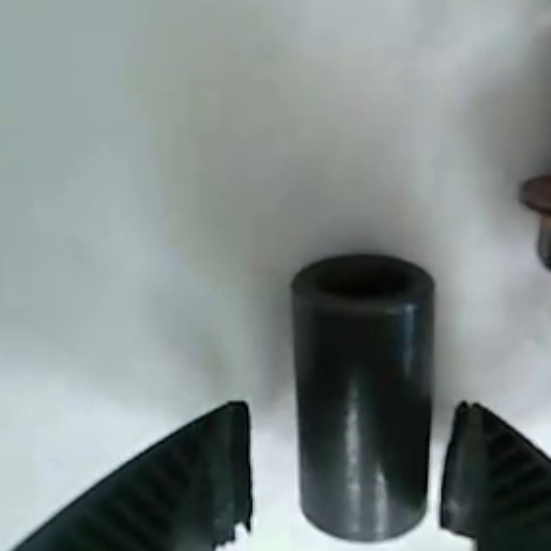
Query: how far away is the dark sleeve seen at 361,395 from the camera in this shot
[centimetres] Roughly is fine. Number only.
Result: 12
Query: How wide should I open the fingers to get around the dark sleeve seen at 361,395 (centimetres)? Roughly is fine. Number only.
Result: 2
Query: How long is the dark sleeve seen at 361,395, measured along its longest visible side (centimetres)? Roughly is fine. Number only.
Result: 4
